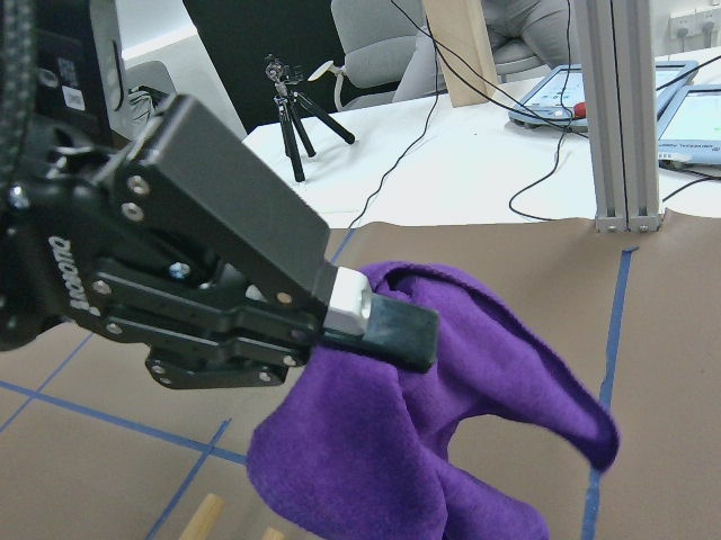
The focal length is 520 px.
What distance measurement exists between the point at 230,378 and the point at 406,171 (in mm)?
965

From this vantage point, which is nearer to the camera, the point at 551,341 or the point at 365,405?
the point at 365,405

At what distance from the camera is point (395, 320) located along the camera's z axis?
0.186 m

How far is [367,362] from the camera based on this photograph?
19.8 centimetres

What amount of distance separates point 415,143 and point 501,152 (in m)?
0.238

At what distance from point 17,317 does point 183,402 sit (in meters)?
0.532

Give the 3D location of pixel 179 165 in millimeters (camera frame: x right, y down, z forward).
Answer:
(-49, -28, 140)

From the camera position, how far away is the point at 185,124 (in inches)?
5.74

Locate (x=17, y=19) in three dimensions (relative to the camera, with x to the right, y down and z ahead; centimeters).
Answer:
(-9.1, -6.6, 13.7)

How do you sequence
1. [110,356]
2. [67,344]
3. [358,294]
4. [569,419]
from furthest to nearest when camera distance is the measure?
[67,344] > [110,356] > [569,419] > [358,294]

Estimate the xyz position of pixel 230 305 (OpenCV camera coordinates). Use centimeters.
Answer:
(-4.4, 1.2, 17.3)

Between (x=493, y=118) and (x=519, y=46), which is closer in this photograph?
(x=493, y=118)

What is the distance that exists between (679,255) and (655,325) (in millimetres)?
102

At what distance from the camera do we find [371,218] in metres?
1.040

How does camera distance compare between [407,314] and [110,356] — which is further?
[110,356]

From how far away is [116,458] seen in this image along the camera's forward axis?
64.1 centimetres

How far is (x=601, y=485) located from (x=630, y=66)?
0.371m

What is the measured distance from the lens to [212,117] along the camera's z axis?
0.154 meters

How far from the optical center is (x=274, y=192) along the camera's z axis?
6.55 inches

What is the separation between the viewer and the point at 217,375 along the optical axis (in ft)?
0.693

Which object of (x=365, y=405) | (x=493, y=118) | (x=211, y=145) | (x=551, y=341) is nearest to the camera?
(x=211, y=145)

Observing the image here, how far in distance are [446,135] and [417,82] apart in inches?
13.57

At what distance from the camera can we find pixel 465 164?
1.064 meters
